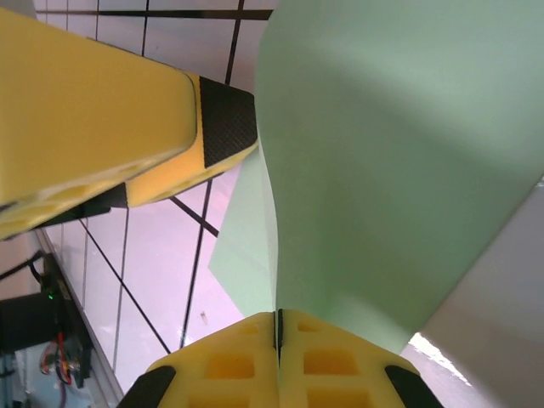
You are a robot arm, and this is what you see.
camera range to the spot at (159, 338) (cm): 22.9
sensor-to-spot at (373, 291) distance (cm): 10.6
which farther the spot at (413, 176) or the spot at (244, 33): spot at (244, 33)
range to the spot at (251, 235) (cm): 14.9
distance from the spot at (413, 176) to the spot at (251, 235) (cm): 7.7
